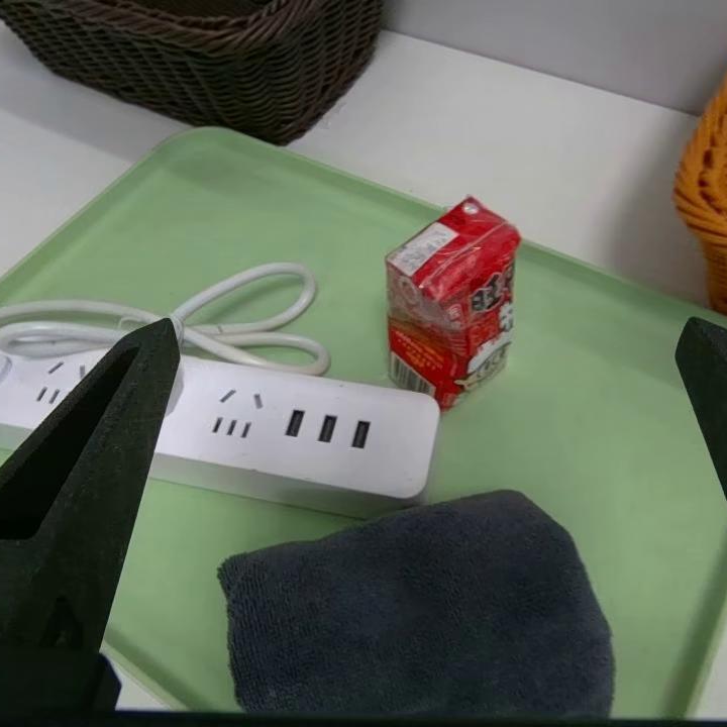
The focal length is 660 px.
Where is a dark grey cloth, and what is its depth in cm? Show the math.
Pixel: (424, 614)
Edge pixels: (228, 600), (597, 604)
Apparent size = √((597 − 228)² + (604 − 600)²) = 369 px
Real size ≈ 12.0 cm
Distance from the camera = focal length × real size ÷ apparent size = 660 × 12.0 ÷ 369 = 21.5 cm
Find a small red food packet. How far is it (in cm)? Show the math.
Pixel: (450, 269)
Edge pixels: (387, 297), (512, 308)
Apparent size = √((512 − 387)² + (308 − 297)²) = 125 px
Real size ≈ 5.0 cm
Distance from the camera = focal length × real size ÷ apparent size = 660 × 5.0 ÷ 125 = 26.4 cm
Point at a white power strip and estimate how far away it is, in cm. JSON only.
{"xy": [311, 442], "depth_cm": 26.7}
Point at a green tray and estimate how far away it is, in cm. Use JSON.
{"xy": [577, 432], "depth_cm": 29.5}
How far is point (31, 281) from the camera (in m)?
0.37
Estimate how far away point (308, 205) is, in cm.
38.8
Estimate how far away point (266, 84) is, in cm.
36.7
